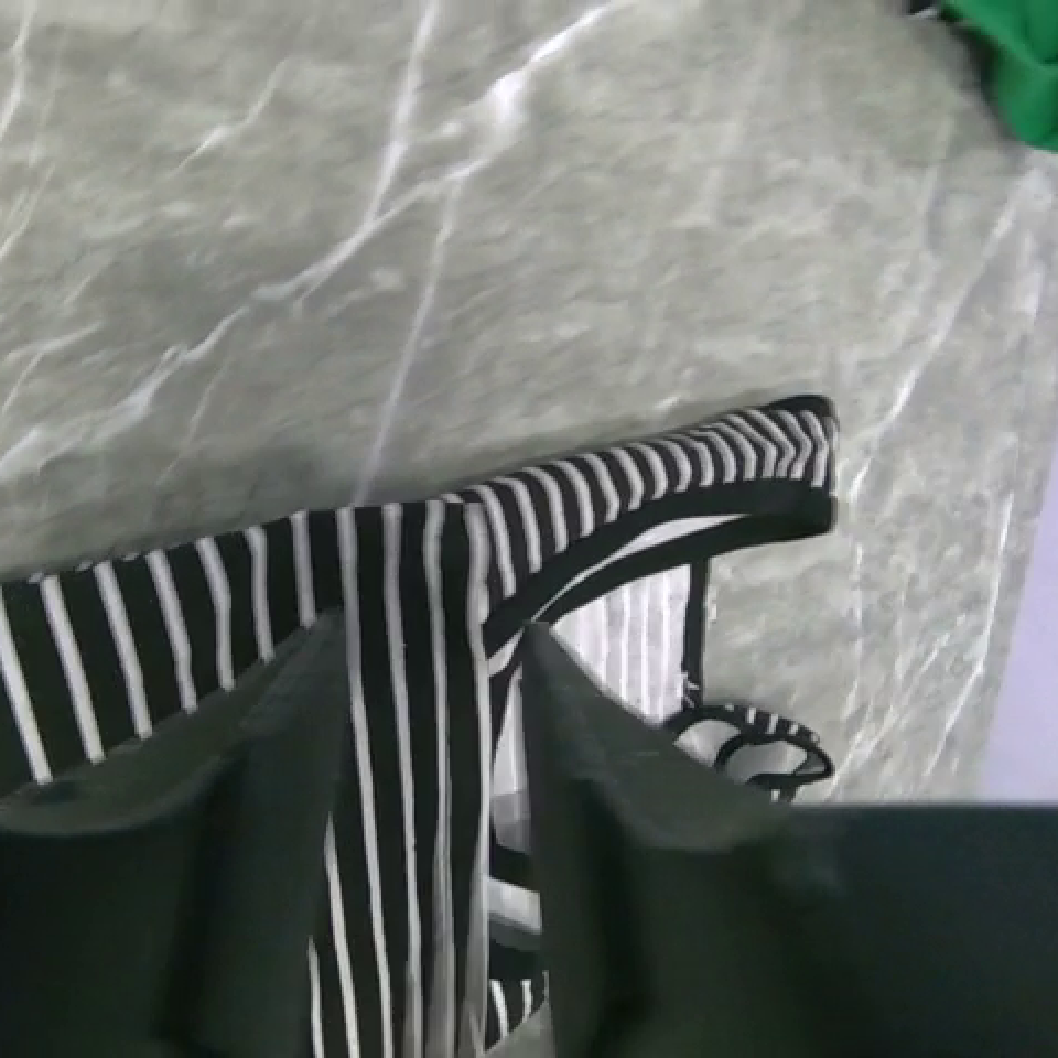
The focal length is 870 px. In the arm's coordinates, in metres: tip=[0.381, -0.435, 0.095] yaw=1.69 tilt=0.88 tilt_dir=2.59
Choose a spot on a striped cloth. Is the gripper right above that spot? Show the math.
Striped cloth: at (98, 664)
Going straight down, the gripper lands at: (294, 567)
Offset right in the image: about -0.041 m
Offset up in the image: about -0.018 m
Image right, in the arm's axes = (cos(yaw), sin(yaw)) = (cos(1.69), sin(1.69)) = (-0.119, 0.993)
Image up, in the arm's axes = (-sin(yaw), cos(yaw)) = (-0.993, -0.119)
Move = offset right * image right + offset up * image up = -0.041 * (-0.119, 0.993) + (-0.018) * (-0.993, -0.119) = (0.023, -0.039) m
Goal = tip + move = (0.381, -0.435) + (0.023, -0.039) = (0.404, -0.474) m
Length of the move = sqrt(0.023^2 + (-0.039)^2) = 0.045 m
Lined up (within 0.02 m)? 0.045 >= 0.02, so no
